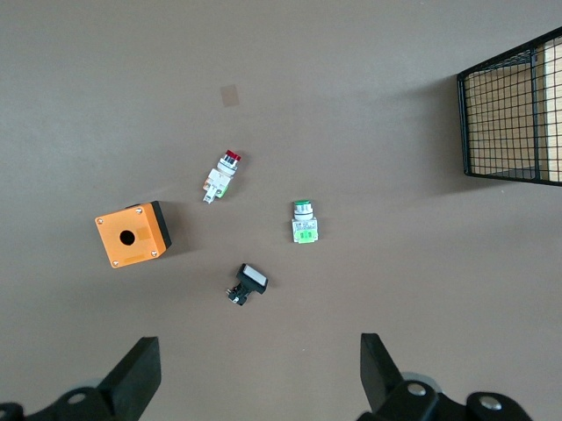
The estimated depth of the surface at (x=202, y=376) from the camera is 590mm.
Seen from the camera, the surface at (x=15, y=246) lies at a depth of 540mm.
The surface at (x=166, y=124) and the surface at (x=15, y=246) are 316mm apart.
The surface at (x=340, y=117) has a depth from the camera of 516mm.
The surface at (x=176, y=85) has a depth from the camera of 503mm.
